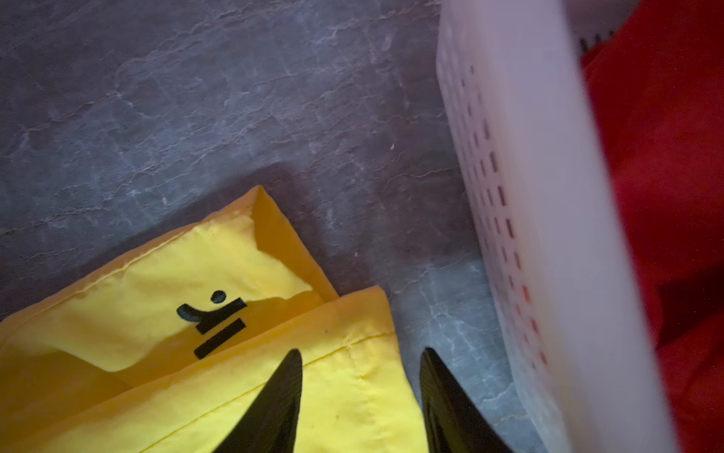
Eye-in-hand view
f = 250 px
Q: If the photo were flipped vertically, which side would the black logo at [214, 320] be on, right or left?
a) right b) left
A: b)
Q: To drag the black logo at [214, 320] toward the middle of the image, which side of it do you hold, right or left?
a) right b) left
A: a)
